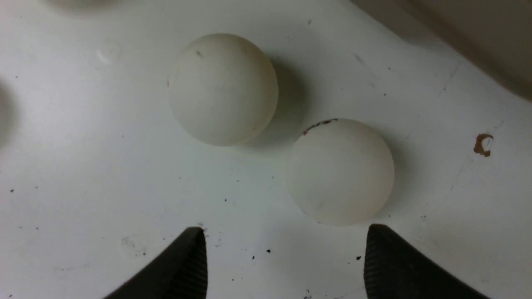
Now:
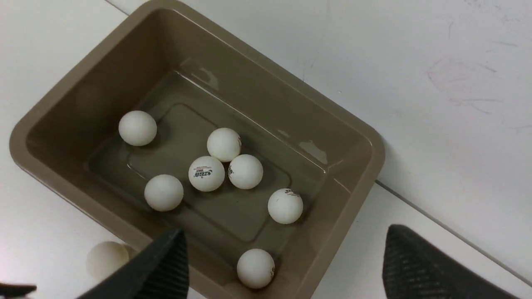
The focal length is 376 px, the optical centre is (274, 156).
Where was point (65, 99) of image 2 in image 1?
out of view
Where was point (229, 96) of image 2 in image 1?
out of view
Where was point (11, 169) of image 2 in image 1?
out of view
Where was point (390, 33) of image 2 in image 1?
out of view
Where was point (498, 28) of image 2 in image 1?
out of view
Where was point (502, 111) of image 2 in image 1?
out of view
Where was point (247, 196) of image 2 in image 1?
out of view
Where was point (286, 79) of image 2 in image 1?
out of view
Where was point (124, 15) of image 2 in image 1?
out of view
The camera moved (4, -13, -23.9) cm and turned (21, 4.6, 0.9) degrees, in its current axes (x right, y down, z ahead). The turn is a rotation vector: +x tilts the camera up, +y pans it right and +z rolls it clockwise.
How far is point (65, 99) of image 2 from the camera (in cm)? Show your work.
In image 1: out of view, so can't triangulate
Depth by eye ~ 33.7 cm
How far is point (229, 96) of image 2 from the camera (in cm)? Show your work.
In image 1: out of view, so can't triangulate
Depth by eye ~ 44.5 cm
